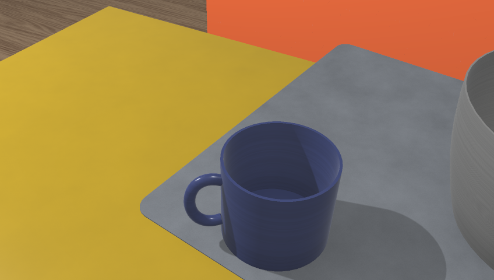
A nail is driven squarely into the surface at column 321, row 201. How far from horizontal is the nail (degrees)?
0
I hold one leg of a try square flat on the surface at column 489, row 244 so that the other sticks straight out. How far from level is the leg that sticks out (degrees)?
18
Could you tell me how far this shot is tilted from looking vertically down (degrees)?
51
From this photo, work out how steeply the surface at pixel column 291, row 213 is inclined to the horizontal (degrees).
90
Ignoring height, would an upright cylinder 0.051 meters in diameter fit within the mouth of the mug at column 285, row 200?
yes
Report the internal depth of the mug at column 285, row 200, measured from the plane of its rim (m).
0.082
